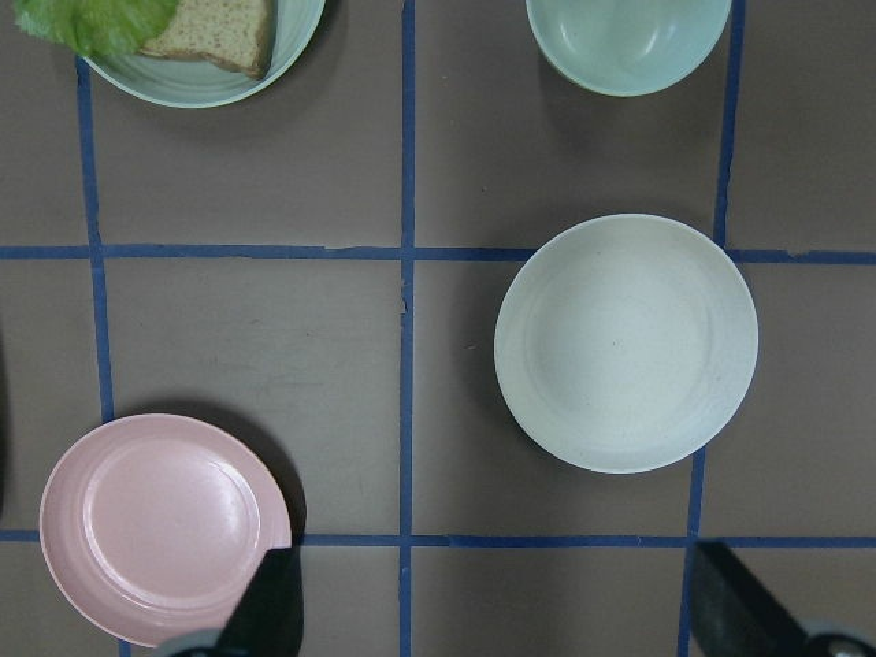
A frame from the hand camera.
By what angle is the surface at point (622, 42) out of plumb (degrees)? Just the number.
84
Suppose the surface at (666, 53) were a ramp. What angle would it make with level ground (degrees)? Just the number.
52
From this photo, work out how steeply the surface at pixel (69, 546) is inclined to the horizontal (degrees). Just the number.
30
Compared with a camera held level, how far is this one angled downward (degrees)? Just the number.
80
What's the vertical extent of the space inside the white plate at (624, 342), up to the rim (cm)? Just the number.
2
